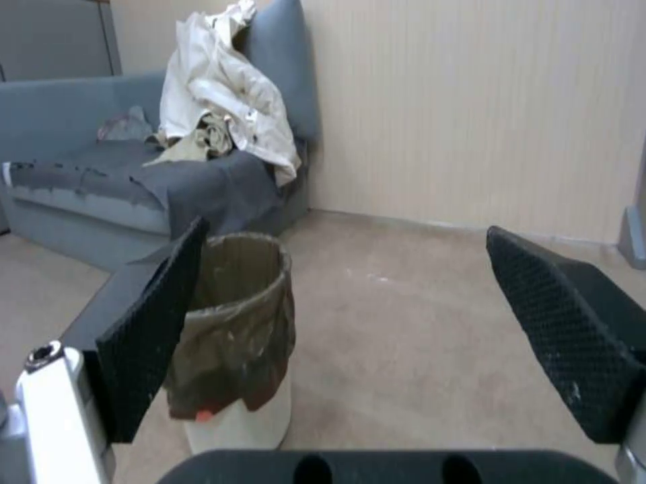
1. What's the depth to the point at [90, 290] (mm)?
The point at [90, 290] sits about 1091 millimeters away.
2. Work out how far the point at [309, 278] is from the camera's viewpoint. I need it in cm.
Approximately 104 centimeters.
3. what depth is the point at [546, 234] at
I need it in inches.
Roughly 44 inches.
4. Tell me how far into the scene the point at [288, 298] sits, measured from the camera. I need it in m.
It's about 0.52 meters away.
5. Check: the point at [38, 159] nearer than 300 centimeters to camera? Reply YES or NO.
YES
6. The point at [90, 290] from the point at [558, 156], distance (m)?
1.56 meters or so.
